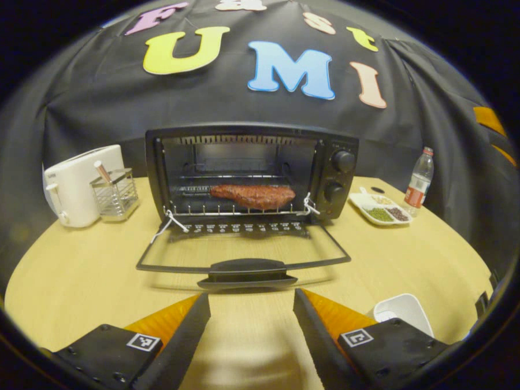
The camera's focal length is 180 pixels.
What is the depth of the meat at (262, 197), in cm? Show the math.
True span ~ 13.7 cm
Endpoints: (212, 196), (292, 198)
Apparent span = sqrt((292 - 212)**2 + (198 - 196)**2) = 80 px
Distance from the camera = focal length * true span / apparent span = 180 * 13.7 / 80 = 30.8 cm
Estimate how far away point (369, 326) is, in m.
0.067
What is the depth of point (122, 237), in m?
0.318
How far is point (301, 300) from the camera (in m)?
0.126
